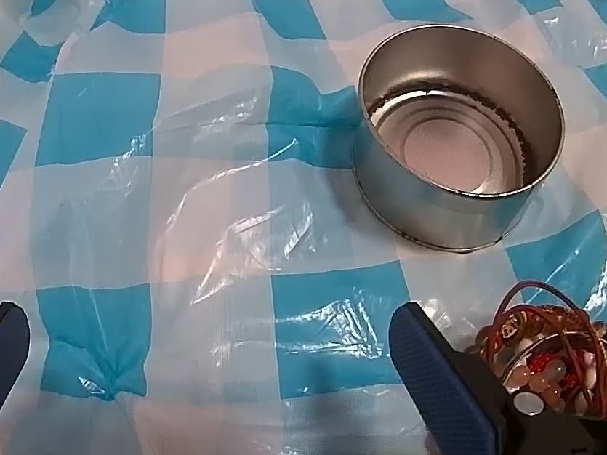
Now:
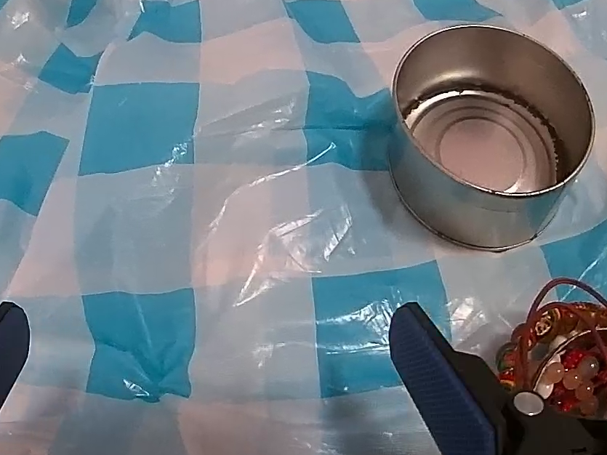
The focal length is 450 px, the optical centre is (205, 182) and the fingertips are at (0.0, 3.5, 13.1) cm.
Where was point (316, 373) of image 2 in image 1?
[276, 374]
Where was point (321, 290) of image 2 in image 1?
[281, 288]
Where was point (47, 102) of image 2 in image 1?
[7, 91]
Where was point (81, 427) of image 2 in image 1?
[37, 426]
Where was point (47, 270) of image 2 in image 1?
[3, 264]
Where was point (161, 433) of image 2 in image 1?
[117, 433]
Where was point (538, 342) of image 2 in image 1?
[504, 345]
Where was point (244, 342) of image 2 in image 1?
[202, 341]
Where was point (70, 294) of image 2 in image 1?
[26, 288]
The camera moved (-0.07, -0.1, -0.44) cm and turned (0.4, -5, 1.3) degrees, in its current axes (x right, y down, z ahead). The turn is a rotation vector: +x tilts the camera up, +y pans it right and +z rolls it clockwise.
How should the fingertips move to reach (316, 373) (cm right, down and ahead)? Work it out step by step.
In image 1: (276, 374)
Lens distortion: too large to triangulate
Depth by eye ≈ 15.7 cm
Right of the camera ≈ 4.2 cm
Down from the camera ≈ 7.3 cm
Offset = (right, down, depth) - fingertips = (4.2, 7.3, 15.7) - (0.0, 3.5, 13.1) = (4.2, 3.8, 2.6) cm
Between the fingers? no
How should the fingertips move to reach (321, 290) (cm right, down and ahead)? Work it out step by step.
In image 1: (281, 288)
Lens distortion: small
With the camera's turn undone = (281, 288) rotated by (-0.4, 5, -1.3) degrees = (325, 291)
Disparity in x = 325 - 321 = 4 px, too small to triangulate
Depth by eye ≈ 18.0 cm
Right of the camera ≈ 4.9 cm
Down from the camera ≈ 4.5 cm
Offset = (right, down, depth) - fingertips = (4.9, 4.5, 18.0) - (0.0, 3.5, 13.1) = (4.9, 1.0, 4.9) cm
Between the fingers? no
